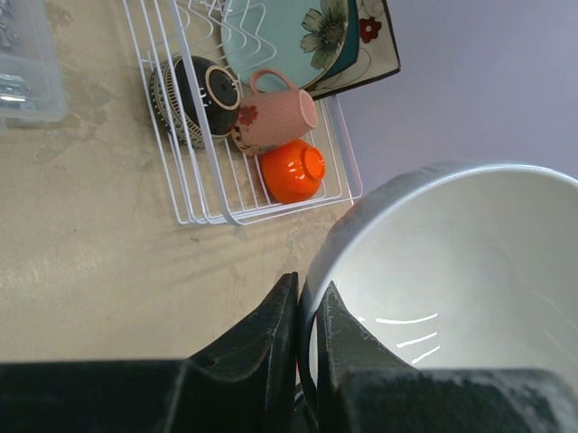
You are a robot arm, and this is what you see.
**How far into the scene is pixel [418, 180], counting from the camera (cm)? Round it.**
12 centimetres

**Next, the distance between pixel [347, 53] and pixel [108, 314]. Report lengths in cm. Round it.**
44 centimetres

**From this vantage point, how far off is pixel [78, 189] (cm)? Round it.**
40 centimetres

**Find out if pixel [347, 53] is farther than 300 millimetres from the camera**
Yep

